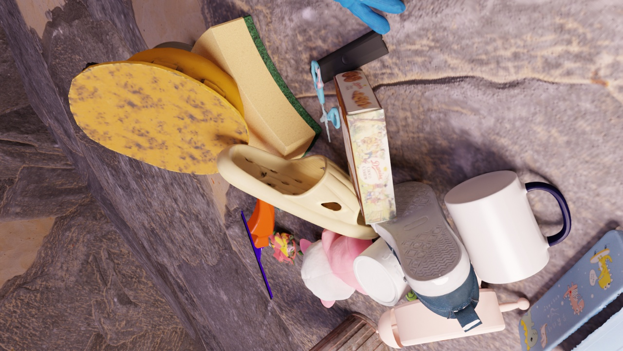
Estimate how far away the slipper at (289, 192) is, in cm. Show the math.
Edges: (216, 164), (377, 234)
Actual size across the view ≈ 25.1 cm
Size in pixels = sqrt((377 - 216)^2 + (234 - 164)^2) = 176 px
Focal length ≈ 450 px
Distance from the camera = focal length * actual size / size in pixels = 450 * 25.1 / 176 = 64.2 cm
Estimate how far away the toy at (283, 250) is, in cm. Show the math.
Edges: (273, 254), (302, 254)
Actual size across the view ≈ 6.4 cm
Size in pixels = 302 - 273 = 29 px
Distance from the camera = focal length * actual size / size in pixels = 450 * 6.4 / 29 = 99.3 cm
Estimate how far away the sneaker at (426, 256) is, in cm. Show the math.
Edges: (395, 185), (473, 328)
Actual size across the view ≈ 19.6 cm
Size in pixels = sqrt((473 - 395)^2 + (328 - 185)^2) = 163 px
Distance from the camera = focal length * actual size / size in pixels = 450 * 19.6 / 163 = 54.1 cm
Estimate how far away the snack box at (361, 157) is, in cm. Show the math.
Edges: (354, 70), (378, 223)
Actual size across the view ≈ 19.3 cm
Size in pixels = sqrt((378 - 354)^2 + (223 - 70)^2) = 155 px
Distance from the camera = focal length * actual size / size in pixels = 450 * 19.3 / 155 = 56.0 cm
